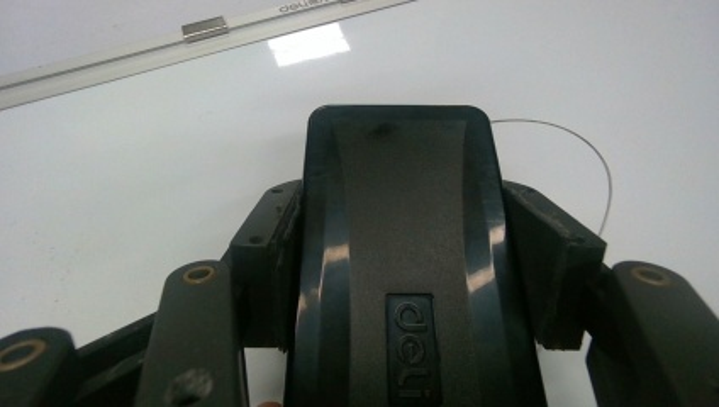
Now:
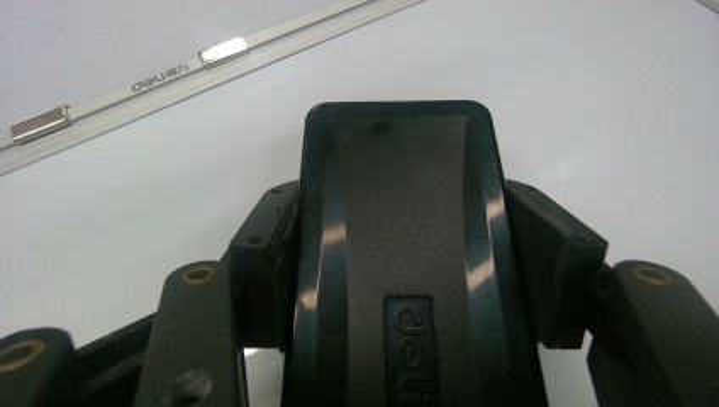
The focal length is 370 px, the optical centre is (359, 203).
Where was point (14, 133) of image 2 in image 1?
[182, 33]
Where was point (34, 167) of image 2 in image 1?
[196, 62]
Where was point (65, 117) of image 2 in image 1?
[223, 26]
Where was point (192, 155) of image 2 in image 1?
[329, 68]
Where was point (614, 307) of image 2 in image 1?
on the gripper
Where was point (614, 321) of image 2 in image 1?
on the gripper
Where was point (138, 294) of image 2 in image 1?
[285, 166]
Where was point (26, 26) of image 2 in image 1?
out of view
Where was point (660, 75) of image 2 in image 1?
out of view
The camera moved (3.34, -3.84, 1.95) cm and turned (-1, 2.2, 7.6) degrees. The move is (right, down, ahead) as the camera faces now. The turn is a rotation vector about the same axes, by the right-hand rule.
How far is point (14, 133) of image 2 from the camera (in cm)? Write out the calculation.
Match in image 1: (182, 33)
Lens distortion: small
Corrected for the turn = (182, 33) rotated by (1, -2.2, -7.6) degrees = (141, 48)
Disparity in x = 141 − 14 = 127 px
Pixels from centre = 141 − 359 = -218 px
Depth = (focal length × move right − pixels from centre × move ahead) ÷ disparity = (370 × 3.34 − (-218) × 1.95) ÷ 127 = (1235.8 − (-425.1)) ÷ 127 = 1660.9 ÷ 127 = 13.1 cm
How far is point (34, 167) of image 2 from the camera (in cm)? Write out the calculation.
Match in image 1: (196, 62)
Lens distortion: small
Corrected for the turn = (196, 62) rotated by (1, -2.2, -7.6) degrees = (159, 76)
Disparity in x = 159 − 34 = 125 px
Pixels from centre = 159 − 359 = -200 px
Depth = (focal length × move right − pixels from centre × move ahead) ÷ disparity = (370 × 3.34 − (-200) × 1.95) ÷ 125 = (1235.8 − (-390)) ÷ 125 = 1625.8 ÷ 125 = 13.0 cm
